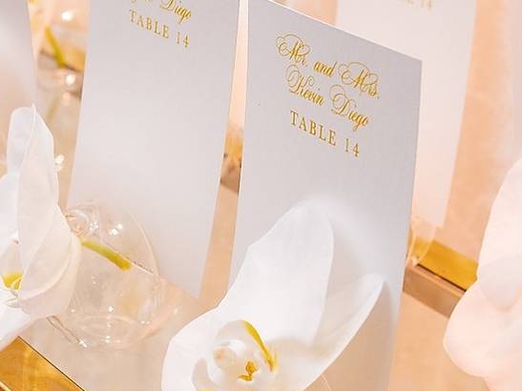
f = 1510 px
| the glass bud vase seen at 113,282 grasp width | 50 mm |
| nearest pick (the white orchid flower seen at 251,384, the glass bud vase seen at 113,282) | The white orchid flower |
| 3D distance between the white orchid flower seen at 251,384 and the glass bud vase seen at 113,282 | 118 mm |
